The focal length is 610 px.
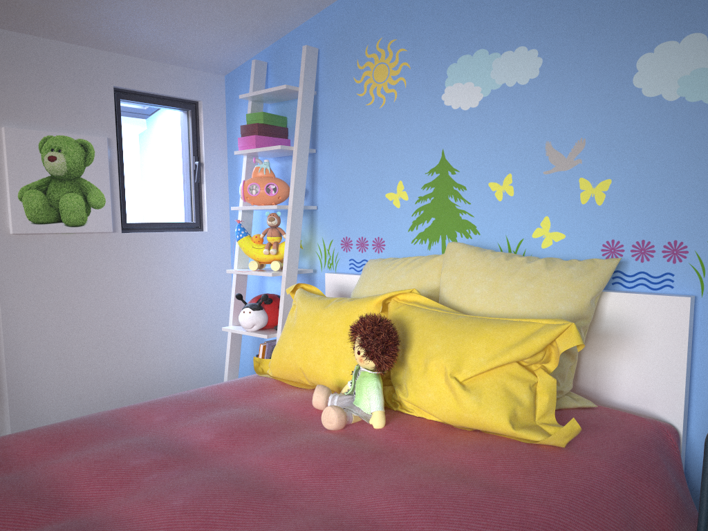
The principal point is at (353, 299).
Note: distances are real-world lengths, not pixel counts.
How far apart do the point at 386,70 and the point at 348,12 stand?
36 centimetres

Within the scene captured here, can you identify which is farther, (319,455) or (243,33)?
(243,33)

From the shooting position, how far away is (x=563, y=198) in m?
2.18

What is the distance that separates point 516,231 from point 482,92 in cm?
55

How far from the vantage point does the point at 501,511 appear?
1271 mm

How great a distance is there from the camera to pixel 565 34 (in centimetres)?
211

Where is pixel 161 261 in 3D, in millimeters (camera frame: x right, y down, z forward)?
(-989, -193, 3144)

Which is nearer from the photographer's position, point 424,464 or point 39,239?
point 424,464

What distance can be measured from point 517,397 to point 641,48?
1.21m

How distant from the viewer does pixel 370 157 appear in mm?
2736

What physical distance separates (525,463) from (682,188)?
1063 millimetres

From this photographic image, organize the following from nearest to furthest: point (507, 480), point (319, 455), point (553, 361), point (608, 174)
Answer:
point (507, 480) < point (319, 455) < point (553, 361) < point (608, 174)

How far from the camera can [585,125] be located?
6.89 ft

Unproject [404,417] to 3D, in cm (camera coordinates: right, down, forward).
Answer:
(15, 34, 178)

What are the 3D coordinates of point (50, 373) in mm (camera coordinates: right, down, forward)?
(-1372, 333, 2765)

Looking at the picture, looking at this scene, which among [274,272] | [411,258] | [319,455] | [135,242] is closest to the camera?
[319,455]

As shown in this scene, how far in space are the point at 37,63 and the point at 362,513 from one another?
243cm

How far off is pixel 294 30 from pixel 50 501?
2428 mm

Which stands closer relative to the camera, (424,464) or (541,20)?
(424,464)

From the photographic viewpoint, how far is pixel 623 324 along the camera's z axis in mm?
1999

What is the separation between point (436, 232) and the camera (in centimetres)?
254

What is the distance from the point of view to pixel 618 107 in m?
2.02

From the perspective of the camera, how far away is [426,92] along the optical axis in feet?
8.22
